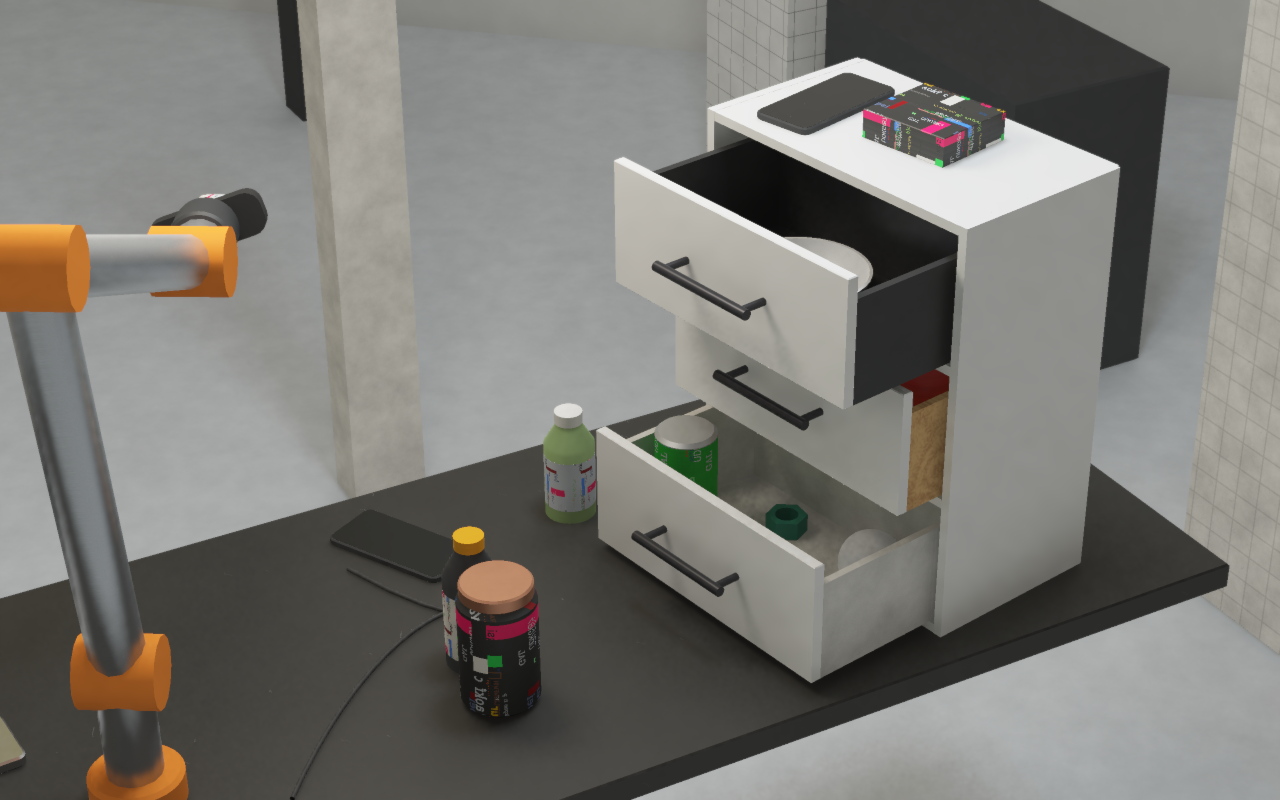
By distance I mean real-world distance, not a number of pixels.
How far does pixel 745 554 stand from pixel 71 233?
0.791 meters

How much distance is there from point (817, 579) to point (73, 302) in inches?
30.58

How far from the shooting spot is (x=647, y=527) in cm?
244.9

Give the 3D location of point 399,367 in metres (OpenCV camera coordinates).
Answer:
(-0.393, -0.053, 3.936)

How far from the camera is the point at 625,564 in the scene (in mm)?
2509

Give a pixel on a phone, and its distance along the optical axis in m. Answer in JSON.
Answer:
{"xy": [825, 103], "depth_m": 2.397}

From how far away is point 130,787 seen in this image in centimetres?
214.6

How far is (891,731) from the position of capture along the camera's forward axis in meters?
3.490

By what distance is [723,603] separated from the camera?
2.384 metres

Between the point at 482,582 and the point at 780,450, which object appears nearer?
the point at 482,582

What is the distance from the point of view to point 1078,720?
3.509m

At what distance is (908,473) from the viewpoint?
2.278 metres

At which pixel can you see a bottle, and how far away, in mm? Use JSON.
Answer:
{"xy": [569, 467], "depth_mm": 2541}

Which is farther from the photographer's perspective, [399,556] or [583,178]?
[583,178]

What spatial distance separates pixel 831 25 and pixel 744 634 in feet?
7.565

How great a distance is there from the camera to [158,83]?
18.426ft

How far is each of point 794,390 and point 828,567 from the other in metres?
0.223

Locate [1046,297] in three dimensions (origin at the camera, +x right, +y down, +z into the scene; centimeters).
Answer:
(38.6, -9.7, 228.4)

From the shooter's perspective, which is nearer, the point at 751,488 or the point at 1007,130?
the point at 1007,130
